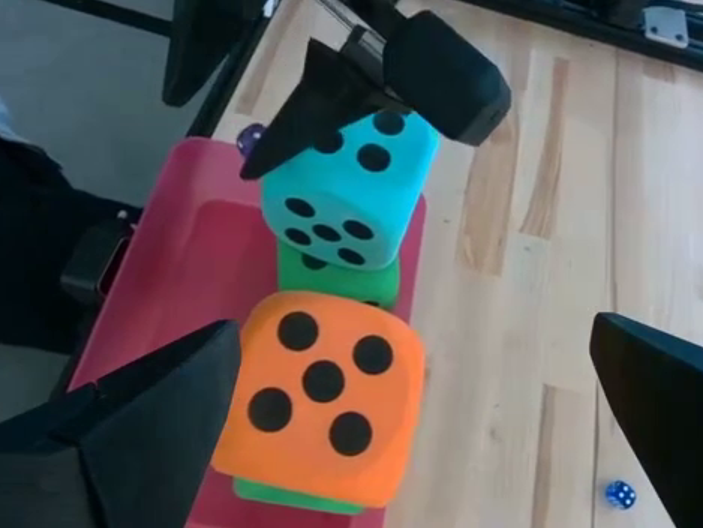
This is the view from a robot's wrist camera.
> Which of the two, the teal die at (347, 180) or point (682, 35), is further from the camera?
point (682, 35)
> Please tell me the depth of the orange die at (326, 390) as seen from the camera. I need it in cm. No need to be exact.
20 centimetres
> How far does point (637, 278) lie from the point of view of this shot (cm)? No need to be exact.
41 centimetres
